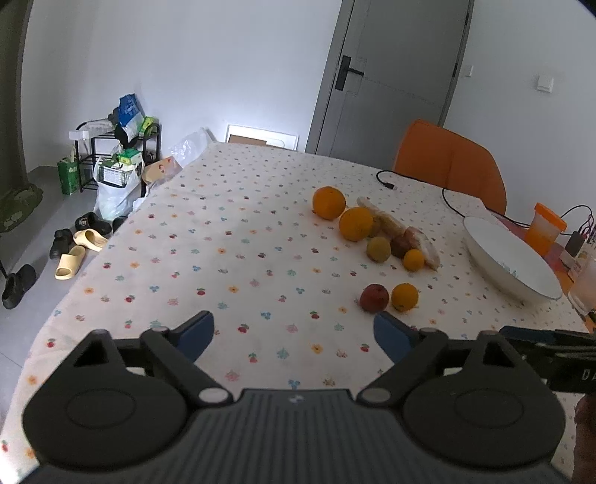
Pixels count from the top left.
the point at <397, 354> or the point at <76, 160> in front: The point at <397, 354>.
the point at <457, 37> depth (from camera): 1.24 meters.
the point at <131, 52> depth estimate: 1.28 meters.
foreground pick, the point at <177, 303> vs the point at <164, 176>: The point at <177, 303>.
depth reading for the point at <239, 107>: 1.58 meters.
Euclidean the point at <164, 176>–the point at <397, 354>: 1.78 meters.
